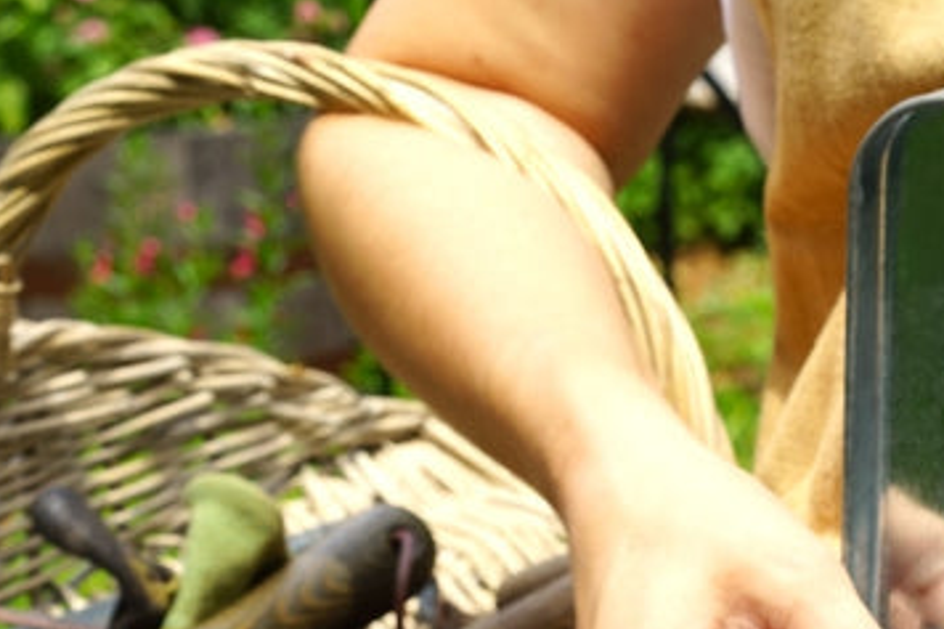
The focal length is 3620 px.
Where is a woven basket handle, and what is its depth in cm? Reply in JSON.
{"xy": [287, 80], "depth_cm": 135.0}
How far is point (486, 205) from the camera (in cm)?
128.5
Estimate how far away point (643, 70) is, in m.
1.34
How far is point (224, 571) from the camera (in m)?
1.51
